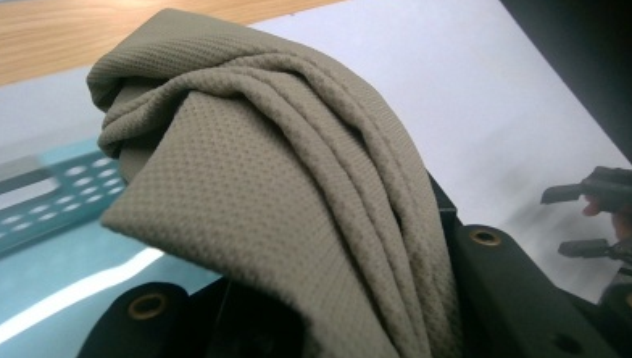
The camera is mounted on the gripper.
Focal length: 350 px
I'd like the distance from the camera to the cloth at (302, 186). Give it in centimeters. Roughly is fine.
Close to 6 centimeters.
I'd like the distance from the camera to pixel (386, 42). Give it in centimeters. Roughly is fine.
Close to 46 centimeters.
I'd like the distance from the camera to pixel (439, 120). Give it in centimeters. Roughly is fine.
Close to 45 centimeters.
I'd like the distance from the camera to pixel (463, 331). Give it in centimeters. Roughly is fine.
Close to 7 centimeters.
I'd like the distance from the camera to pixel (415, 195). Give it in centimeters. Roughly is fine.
Close to 7 centimeters.
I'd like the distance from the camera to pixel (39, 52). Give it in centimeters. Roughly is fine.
Close to 33 centimeters.
